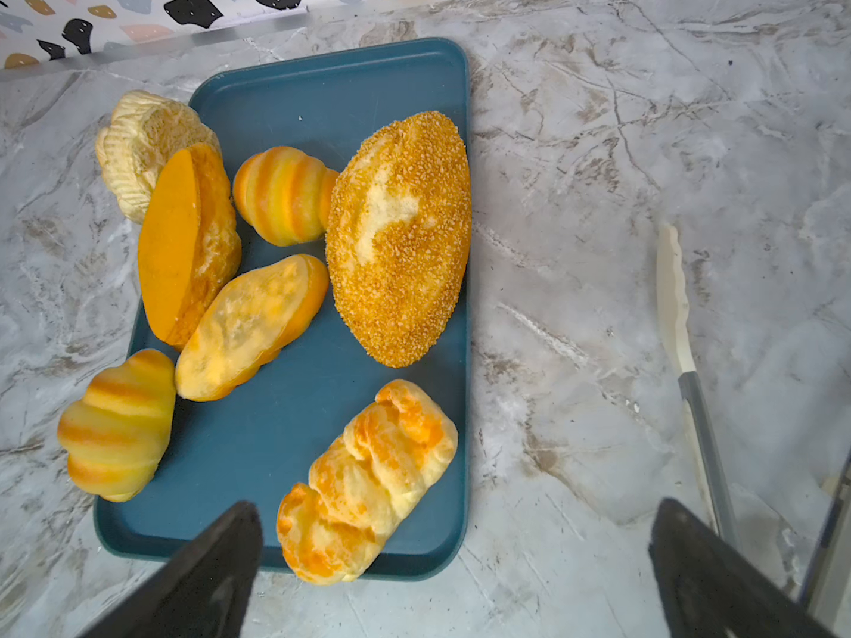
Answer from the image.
the fake bread at (400, 235) up/down from approach axis (gripper frame) - up 0.8 cm
hand lateral shift for the fake bread at (400, 235) - left 3.0 cm
remaining stroke from fingertips to the fake bread at (400, 235) - 16.7 cm
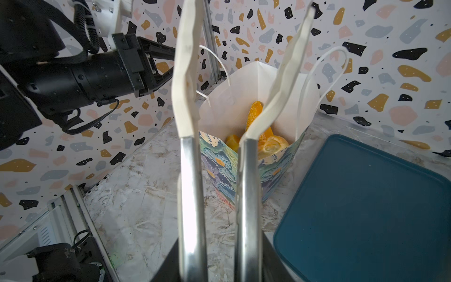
remaining stroke from fingertips to the paper bag at (220, 166) - 15.9 cm
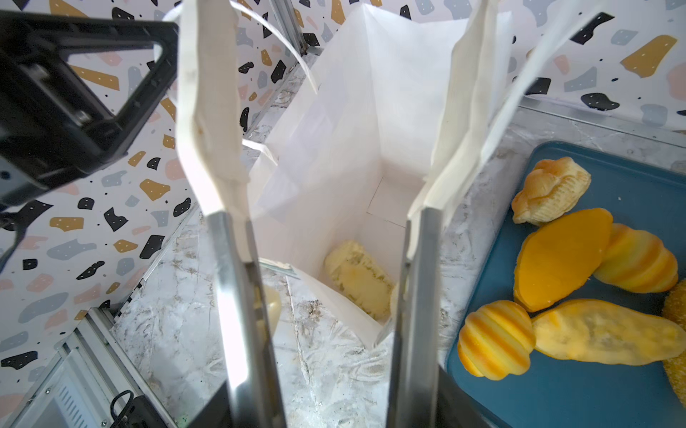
remaining stroke from fingertips to the plaited pastry at (549, 189) - 20.3 cm
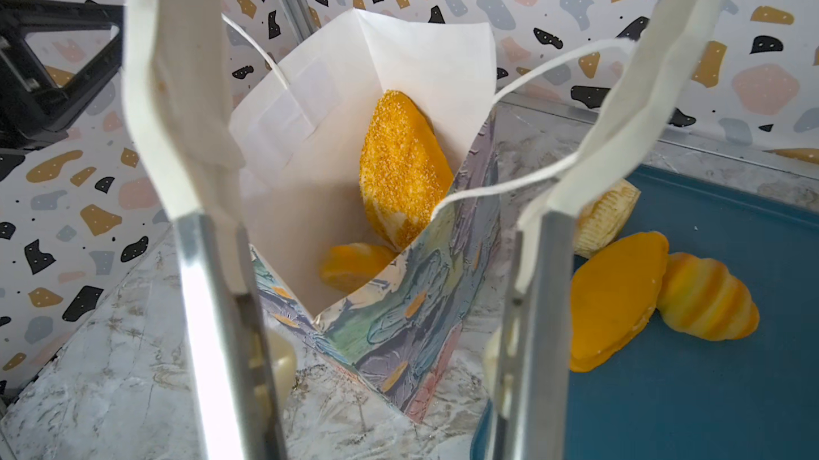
remaining stroke from fingertips to the tan roll at (606, 218) - 25.3 cm
